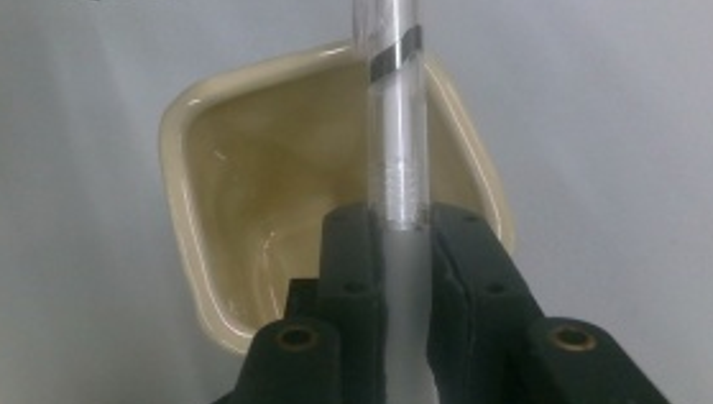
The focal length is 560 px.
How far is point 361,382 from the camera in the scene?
0.075m

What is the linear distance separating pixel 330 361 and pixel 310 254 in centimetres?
18.4

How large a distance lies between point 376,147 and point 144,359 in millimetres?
186

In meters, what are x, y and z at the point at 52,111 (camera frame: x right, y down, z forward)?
(-0.154, -0.046, 0.278)

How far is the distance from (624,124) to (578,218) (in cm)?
5.8

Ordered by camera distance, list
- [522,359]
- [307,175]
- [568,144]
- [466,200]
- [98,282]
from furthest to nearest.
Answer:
[568,144] > [98,282] > [307,175] > [466,200] > [522,359]

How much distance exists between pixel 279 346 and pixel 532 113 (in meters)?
0.237

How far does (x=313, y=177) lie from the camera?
224 mm

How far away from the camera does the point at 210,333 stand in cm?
12.7

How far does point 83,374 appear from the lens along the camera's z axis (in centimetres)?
22.7

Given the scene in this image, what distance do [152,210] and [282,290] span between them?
0.239 feet

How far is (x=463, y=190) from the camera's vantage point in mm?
149

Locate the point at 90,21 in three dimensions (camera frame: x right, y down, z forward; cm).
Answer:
(-14.4, -9.8, 30.0)

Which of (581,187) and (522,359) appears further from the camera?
(581,187)

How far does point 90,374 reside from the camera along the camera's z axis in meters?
0.227

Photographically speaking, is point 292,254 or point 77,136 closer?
point 292,254

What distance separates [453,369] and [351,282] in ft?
0.063

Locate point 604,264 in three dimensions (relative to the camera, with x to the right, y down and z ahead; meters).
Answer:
(0.109, 0.028, 0.244)

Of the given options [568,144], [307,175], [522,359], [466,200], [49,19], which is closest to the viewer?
[522,359]

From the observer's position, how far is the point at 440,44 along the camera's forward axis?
0.292 m

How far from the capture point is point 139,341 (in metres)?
0.232

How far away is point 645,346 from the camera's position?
0.230 metres

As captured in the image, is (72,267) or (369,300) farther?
(72,267)
